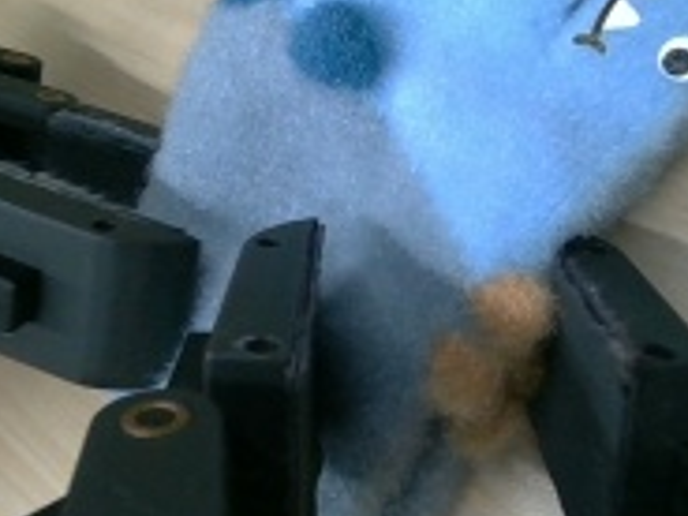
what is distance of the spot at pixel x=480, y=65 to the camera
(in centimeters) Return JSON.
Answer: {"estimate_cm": 11.0}
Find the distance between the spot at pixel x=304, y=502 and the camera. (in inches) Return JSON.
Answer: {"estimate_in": 3.0}
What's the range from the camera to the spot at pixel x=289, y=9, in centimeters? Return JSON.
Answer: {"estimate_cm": 12.0}
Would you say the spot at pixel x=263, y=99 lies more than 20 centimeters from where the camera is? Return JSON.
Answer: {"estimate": false}
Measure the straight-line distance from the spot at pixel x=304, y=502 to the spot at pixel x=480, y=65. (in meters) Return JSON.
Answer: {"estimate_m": 0.063}
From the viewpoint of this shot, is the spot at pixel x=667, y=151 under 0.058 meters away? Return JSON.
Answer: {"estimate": false}
